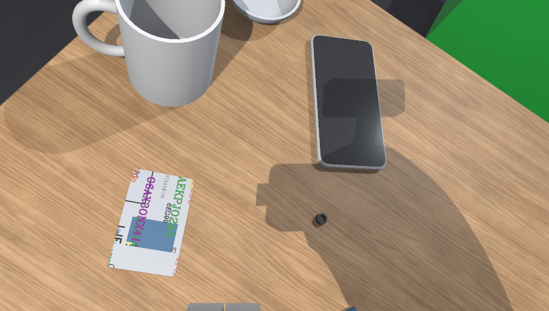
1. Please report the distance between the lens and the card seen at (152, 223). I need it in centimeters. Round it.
about 35 centimeters
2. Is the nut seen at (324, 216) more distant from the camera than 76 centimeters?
no
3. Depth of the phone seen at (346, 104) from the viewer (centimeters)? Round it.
about 43 centimeters
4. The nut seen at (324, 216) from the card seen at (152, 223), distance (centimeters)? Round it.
about 16 centimeters
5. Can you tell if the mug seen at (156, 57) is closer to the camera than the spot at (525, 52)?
yes
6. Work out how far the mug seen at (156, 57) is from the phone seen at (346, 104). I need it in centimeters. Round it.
about 20 centimeters
